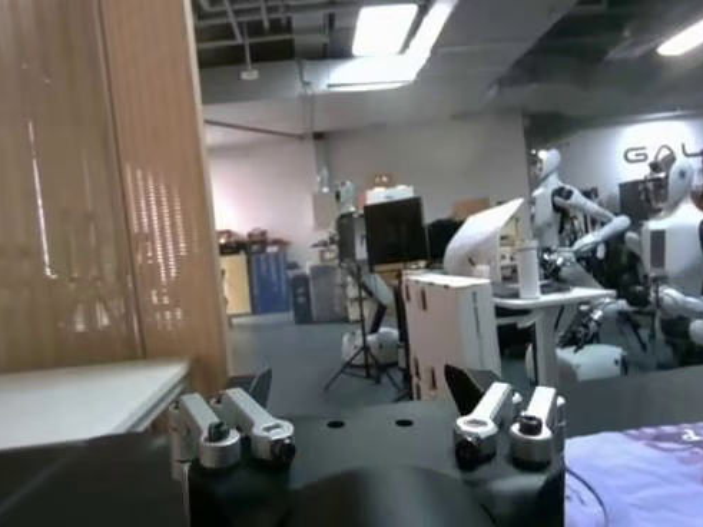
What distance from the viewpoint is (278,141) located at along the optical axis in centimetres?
655.1

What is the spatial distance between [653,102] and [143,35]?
20.740ft

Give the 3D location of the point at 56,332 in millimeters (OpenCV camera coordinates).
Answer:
(-900, 211, 1407)

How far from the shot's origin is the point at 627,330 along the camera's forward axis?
3.71m

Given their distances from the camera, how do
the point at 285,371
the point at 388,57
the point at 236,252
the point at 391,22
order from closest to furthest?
the point at 285,371 < the point at 391,22 < the point at 388,57 < the point at 236,252

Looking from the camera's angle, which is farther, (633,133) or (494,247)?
(633,133)

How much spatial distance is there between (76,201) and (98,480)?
3.630ft

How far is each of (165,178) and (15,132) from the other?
486 mm

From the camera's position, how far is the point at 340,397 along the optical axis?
3.27m

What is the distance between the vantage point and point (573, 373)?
279.4 cm

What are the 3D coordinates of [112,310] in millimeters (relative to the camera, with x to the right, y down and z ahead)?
(-741, 144, 1438)

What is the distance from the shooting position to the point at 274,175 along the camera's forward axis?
6.58 m

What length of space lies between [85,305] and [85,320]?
4.4cm

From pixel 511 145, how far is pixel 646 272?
4841mm

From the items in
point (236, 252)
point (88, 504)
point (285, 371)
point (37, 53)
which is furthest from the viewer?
point (236, 252)

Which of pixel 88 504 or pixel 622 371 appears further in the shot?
pixel 622 371

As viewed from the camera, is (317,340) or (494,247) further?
(317,340)

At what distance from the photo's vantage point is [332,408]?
10.039 feet

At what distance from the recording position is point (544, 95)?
607.9 cm

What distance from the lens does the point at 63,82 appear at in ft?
4.54

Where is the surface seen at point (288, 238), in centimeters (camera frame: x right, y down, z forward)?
(-89.0, -35.2, 665.6)

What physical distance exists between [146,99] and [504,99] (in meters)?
5.69

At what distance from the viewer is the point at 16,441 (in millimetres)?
713
